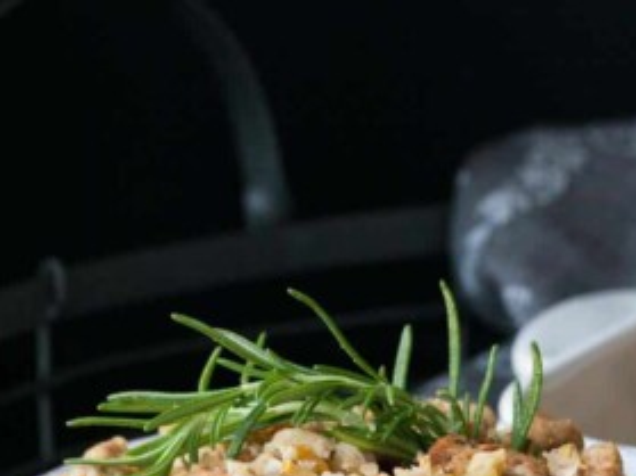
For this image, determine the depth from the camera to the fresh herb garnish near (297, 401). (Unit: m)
0.728 m

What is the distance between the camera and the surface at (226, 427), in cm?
72.1 cm

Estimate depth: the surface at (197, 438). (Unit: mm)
715 mm

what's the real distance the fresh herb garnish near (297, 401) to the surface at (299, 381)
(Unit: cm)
0.5 cm

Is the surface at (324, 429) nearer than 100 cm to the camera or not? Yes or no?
Yes

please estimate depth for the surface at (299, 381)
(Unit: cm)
72.7 cm

